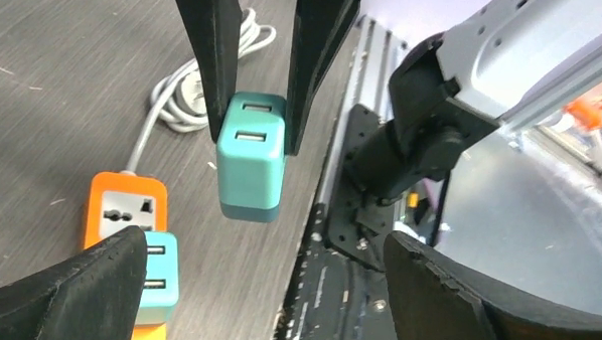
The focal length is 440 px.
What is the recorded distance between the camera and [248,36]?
0.43 m

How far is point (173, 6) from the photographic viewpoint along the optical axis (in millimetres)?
444

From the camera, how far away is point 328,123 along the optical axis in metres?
0.48

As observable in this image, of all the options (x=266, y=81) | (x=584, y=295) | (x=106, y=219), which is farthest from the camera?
(x=584, y=295)

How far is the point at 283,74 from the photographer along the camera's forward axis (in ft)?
1.58

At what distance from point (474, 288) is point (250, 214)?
113 millimetres

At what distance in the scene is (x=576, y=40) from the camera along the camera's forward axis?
11.50 inches

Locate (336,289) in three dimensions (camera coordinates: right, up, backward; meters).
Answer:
(0.029, -0.100, -0.364)

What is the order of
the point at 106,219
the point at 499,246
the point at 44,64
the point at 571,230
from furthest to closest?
the point at 571,230 > the point at 499,246 > the point at 44,64 > the point at 106,219

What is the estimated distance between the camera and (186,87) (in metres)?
0.34

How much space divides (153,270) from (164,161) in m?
0.15

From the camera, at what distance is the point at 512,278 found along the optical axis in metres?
0.51

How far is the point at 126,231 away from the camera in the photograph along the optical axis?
132 mm

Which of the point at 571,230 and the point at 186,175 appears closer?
the point at 186,175

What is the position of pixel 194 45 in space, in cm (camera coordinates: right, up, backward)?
(-4.1, 4.7, -16.5)

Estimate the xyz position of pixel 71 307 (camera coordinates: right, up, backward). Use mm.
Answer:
(-49, -30, -89)

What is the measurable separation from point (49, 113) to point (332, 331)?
0.27m

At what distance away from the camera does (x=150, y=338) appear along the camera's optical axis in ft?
0.77

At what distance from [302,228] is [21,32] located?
277 millimetres

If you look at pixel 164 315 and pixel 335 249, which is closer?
pixel 164 315

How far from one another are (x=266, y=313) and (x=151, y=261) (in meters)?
0.13

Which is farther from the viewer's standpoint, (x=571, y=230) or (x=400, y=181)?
(x=571, y=230)

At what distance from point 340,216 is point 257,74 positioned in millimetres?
174
